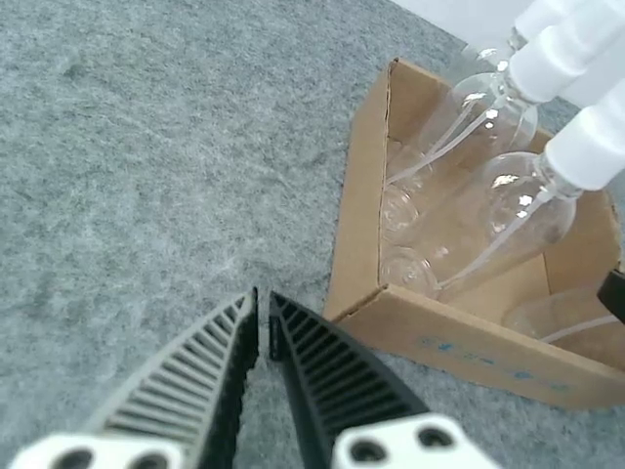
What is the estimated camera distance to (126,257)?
0.170 m

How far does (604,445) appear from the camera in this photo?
0.203 meters

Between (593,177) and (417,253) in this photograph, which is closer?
(593,177)

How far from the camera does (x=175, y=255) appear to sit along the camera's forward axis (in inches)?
6.93

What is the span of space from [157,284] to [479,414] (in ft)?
0.473

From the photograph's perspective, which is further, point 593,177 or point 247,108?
point 247,108

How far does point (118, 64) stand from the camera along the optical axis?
206 mm

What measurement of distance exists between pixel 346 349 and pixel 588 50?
0.137m

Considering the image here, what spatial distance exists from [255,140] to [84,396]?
12.9 cm

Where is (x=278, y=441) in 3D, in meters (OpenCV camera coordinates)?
(-0.012, 0.073, 0.160)

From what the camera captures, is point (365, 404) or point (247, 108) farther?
point (247, 108)

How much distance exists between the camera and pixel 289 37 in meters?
0.249

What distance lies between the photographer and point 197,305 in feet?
0.560

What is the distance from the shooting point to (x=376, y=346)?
18.4 centimetres

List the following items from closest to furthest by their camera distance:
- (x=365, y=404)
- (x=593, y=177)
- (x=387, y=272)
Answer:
(x=365, y=404), (x=593, y=177), (x=387, y=272)

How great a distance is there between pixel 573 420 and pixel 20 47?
0.301 m

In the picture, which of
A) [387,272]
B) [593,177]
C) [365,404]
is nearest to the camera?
[365,404]

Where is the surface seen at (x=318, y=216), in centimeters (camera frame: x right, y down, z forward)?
(0.3, -1.1, 20.5)

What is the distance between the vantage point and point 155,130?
0.198m

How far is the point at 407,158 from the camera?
226mm

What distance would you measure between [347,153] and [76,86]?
12.8cm

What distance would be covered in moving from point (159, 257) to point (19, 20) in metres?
0.133

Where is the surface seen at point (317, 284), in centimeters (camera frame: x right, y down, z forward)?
(0.3, 1.9, 19.0)
